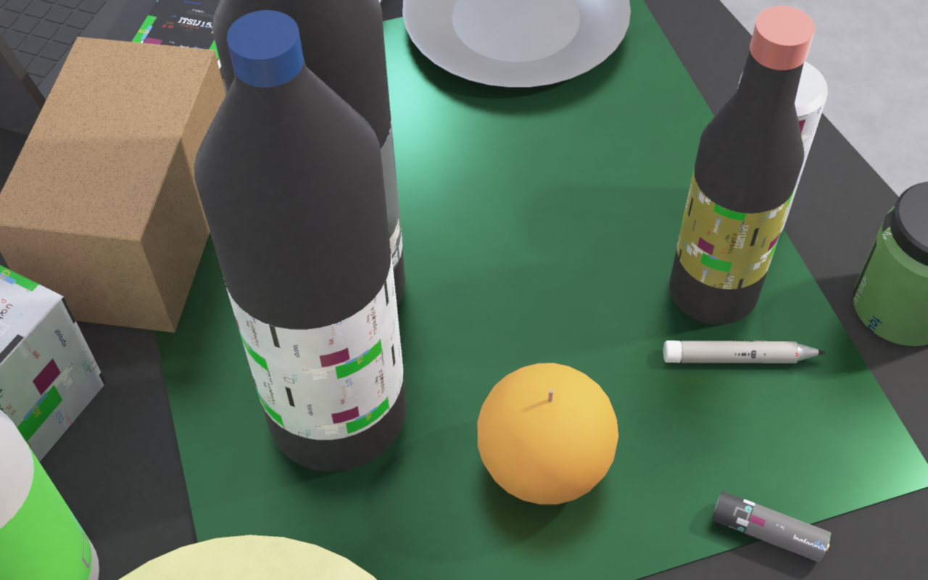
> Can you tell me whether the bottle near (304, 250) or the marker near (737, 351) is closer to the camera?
The bottle
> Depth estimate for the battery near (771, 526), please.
680 millimetres
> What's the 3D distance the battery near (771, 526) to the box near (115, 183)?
442 millimetres
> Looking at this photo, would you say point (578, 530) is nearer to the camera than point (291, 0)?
No
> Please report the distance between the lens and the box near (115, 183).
730 millimetres
